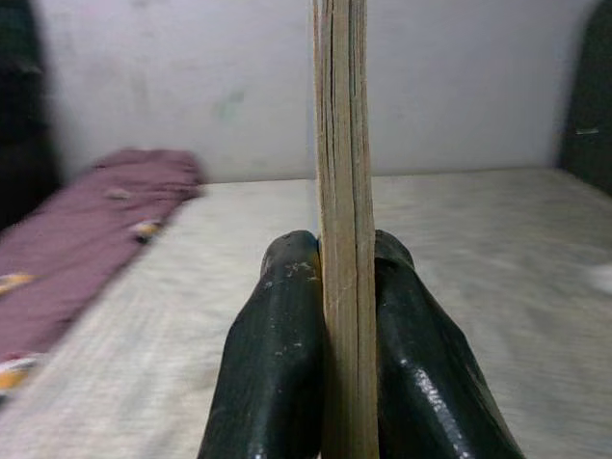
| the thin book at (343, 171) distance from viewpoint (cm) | 6.7 |
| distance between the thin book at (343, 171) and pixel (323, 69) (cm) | 1.9 |
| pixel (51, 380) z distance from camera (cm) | 62.8 |
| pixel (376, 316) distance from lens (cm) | 6.6 |
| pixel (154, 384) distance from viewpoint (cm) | 60.2 |
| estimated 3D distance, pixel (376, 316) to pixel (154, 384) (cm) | 63.0 |
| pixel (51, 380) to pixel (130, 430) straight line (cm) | 19.7 |
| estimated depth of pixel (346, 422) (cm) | 6.4 |
